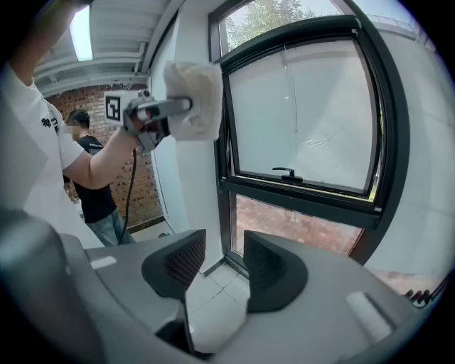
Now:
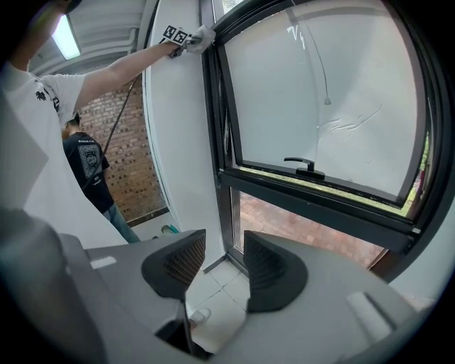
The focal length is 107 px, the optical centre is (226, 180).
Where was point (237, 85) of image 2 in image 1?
[237, 111]
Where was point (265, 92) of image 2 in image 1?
[259, 119]
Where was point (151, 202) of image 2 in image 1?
[147, 211]
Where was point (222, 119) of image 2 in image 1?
[225, 137]
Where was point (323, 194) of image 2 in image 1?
[300, 190]
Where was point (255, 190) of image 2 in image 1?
[251, 192]
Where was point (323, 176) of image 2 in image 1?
[301, 179]
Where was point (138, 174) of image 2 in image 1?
[136, 182]
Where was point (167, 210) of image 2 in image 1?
[163, 219]
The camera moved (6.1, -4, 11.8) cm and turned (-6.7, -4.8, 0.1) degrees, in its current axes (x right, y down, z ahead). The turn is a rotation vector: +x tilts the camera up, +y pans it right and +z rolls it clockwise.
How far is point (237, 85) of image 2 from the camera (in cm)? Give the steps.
Same point in image 1: (237, 111)
Lens distortion: too large to triangulate
Depth by eye ~ 41.5 cm
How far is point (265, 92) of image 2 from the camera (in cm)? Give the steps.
Same point in image 1: (259, 119)
Lens distortion: too large to triangulate
Depth by eye ~ 34.6 cm
